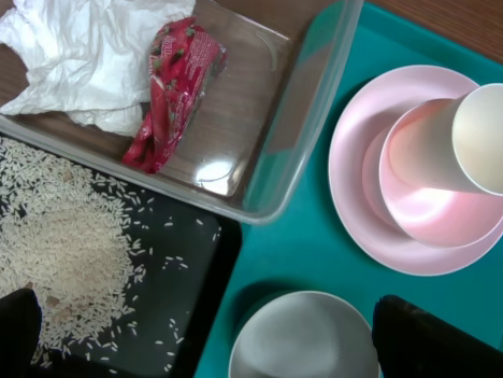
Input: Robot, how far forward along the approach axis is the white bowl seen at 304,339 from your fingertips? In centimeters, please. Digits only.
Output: 14.6
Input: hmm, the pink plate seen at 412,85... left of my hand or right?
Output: right
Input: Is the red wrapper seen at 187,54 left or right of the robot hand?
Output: left
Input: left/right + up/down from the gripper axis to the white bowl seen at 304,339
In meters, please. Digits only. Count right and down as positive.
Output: [+0.086, +0.186]
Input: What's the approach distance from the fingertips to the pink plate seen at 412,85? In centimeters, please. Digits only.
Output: 26.1
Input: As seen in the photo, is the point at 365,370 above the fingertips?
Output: no
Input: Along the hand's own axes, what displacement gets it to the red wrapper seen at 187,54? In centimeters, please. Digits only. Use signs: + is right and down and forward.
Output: [-1.5, -4.5, +20.7]
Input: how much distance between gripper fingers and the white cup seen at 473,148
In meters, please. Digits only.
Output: 0.270
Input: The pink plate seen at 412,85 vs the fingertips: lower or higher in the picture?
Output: higher
